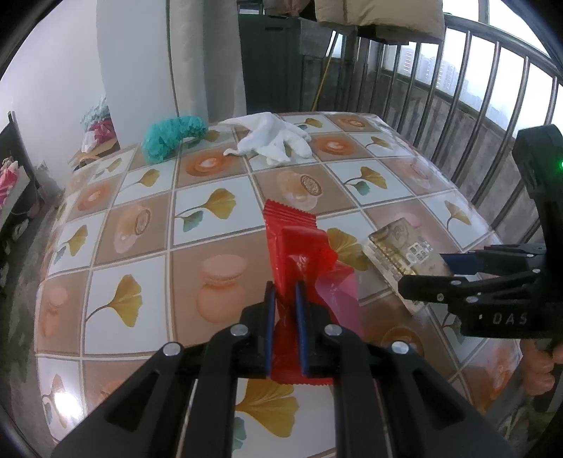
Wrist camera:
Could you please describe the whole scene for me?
A black gripper reaches over a surface patterned with leaves and mushroom-like shapes, where several crumpled items and a packet are lying. Metal railings stand along the right side, with pale fabric hanging at the top. Part of a person's hand is visible at the right edge.
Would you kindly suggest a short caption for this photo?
Gripper reaching over a patterned tabletop
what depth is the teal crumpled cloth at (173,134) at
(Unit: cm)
27
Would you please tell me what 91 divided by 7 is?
91 divided by 7 is 13.
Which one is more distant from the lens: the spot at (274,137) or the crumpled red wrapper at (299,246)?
spot at (274,137)
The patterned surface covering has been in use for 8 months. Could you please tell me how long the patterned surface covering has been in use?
It has been in use for 8 months.
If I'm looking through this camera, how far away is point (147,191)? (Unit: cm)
24
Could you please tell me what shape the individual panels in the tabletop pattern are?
The panels in the pattern are roughly square.
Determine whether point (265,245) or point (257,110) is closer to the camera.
point (265,245)
